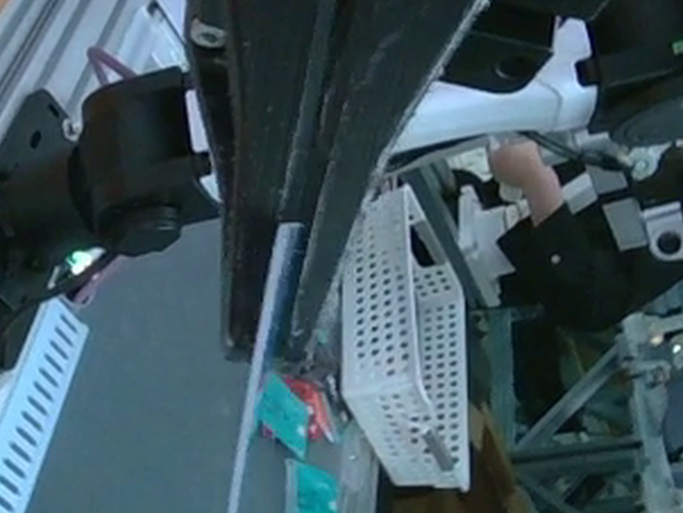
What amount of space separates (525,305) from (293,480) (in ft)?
2.63

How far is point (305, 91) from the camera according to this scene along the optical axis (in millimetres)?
128

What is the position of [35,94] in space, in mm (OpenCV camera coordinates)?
(-205, -109, 580)

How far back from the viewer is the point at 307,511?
787 mm

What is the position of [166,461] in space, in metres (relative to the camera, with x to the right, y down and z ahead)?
(-0.125, 0.147, 0.621)

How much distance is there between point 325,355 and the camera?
913 millimetres

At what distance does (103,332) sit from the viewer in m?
0.59

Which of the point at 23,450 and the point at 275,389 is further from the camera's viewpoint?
the point at 275,389

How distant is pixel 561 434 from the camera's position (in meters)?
3.62

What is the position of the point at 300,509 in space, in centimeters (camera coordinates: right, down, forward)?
(-3.6, 22.5, 78.0)

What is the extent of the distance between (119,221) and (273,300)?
0.36 meters

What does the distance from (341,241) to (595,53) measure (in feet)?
1.09

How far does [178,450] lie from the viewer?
637mm

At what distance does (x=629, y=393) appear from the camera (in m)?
3.60

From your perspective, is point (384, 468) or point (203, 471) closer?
point (203, 471)

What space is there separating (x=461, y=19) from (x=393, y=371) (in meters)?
0.79

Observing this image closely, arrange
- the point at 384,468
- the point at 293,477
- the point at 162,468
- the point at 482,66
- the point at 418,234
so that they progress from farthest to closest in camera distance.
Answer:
the point at 418,234
the point at 384,468
the point at 293,477
the point at 162,468
the point at 482,66

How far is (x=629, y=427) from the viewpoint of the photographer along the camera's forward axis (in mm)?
3596

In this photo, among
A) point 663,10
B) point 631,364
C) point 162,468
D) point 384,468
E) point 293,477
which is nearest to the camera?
point 663,10

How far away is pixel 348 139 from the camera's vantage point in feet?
0.42

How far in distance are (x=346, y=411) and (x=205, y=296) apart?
262 millimetres

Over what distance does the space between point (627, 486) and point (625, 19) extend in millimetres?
3422

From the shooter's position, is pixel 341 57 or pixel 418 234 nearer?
pixel 341 57
